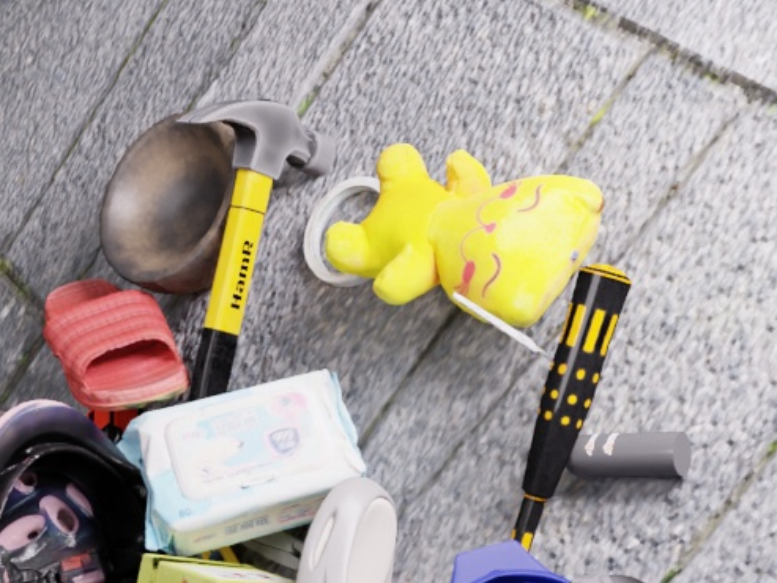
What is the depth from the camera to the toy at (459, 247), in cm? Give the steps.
Edges: (326, 224), (569, 279)
True span parallel to the image plane ≈ 18.5 cm
Span in pixels = √((569 − 326)² + (279 − 224)²) = 249 px
Focal length ≈ 1450 px
Distance = focal length × true span / span in pixels = 1450 × 18.5 / 249 = 107.7 cm
